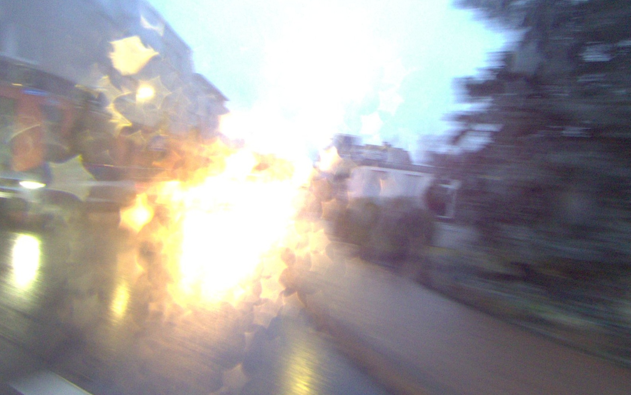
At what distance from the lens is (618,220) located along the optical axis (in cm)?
547

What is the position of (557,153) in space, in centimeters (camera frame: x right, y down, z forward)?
(389, -68, 613)

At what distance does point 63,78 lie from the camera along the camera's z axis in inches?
692

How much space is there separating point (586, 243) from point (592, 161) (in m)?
1.26

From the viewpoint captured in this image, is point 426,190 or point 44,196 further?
point 426,190

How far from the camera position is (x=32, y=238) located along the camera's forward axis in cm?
911

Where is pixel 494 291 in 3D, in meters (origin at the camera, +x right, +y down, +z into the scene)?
(2.91, 1.46, 6.23)

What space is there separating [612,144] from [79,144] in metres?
18.9

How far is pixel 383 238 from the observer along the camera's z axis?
879 centimetres

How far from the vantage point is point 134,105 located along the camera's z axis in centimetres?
2430

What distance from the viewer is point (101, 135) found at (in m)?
21.4

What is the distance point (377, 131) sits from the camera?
12.8 m

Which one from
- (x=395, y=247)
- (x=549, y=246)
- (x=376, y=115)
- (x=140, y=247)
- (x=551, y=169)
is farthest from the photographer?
(x=140, y=247)

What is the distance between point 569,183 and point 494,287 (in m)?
1.91

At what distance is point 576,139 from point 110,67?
2214cm

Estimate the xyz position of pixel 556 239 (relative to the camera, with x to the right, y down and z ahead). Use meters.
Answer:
(3.73, 0.62, 5.90)

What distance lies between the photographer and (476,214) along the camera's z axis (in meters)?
6.68

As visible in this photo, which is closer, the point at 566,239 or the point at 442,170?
the point at 566,239

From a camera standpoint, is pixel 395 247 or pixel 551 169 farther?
pixel 395 247

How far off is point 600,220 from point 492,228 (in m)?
1.98

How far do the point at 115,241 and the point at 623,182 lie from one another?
29.1 feet

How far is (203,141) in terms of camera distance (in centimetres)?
3938

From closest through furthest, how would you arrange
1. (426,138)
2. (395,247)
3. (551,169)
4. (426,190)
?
(551,169)
(426,138)
(395,247)
(426,190)
